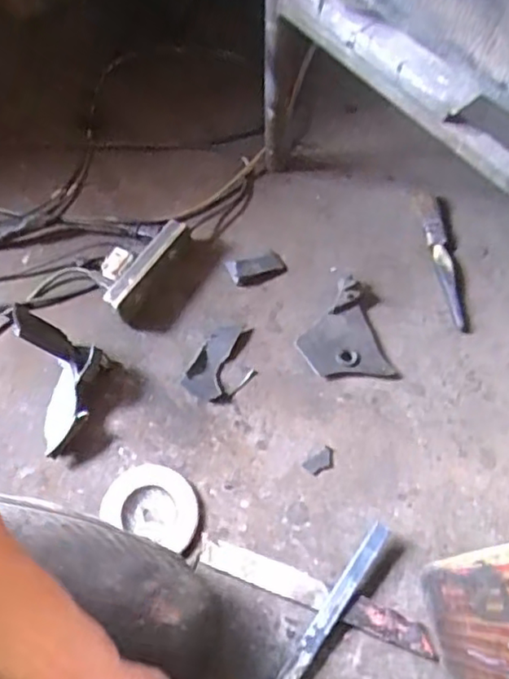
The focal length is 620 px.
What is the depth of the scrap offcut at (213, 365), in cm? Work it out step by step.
Edges: (252, 329), (192, 395)
Actual span parallel to the image plane ≈ 9.8 cm
Apparent span = √((252 - 192)² + (395 - 329)²) = 89 px
Depth = focal length × actual span / apparent span = 620 × 9.8 / 89 = 68.3 cm
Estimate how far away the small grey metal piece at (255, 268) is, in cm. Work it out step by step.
Edges: (229, 275), (283, 261)
Actual span parallel to the image plane ≈ 6.5 cm
Apparent span = √((283 - 229)² + (275 - 261)²) = 56 px
Depth = focal length × actual span / apparent span = 620 × 6.5 / 56 = 72.0 cm
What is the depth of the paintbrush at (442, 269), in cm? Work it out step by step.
Edges: (425, 192), (462, 332)
Actual span parallel to the image plane ≈ 16.8 cm
Apparent span = √((462 - 425)² + (332 - 192)²) = 145 px
Depth = focal length × actual span / apparent span = 620 × 16.8 / 145 = 71.8 cm
